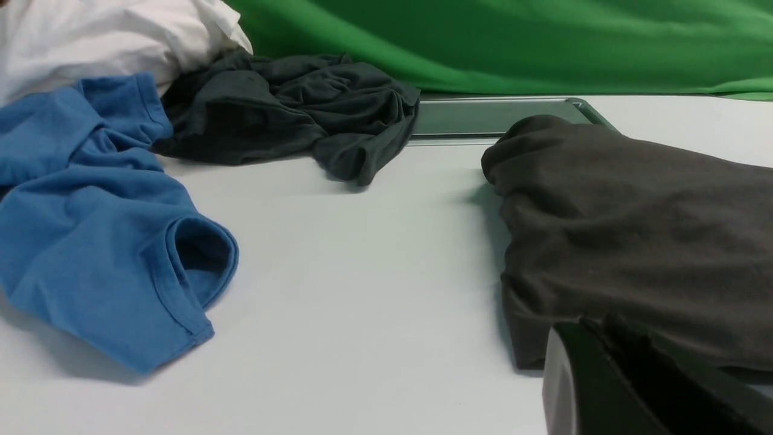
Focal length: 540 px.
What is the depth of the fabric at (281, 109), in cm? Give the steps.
Actual span ≈ 23.2 cm
Edge pixels: (168, 92), (412, 129)
Apparent span = √((412 − 168)² + (129 − 92)²) = 247 px
Distance from the camera = focal length × actual span / apparent span = 540 × 23.2 / 247 = 50.7 cm
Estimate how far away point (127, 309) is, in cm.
30.8
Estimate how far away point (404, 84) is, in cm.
59.0
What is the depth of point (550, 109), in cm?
62.2
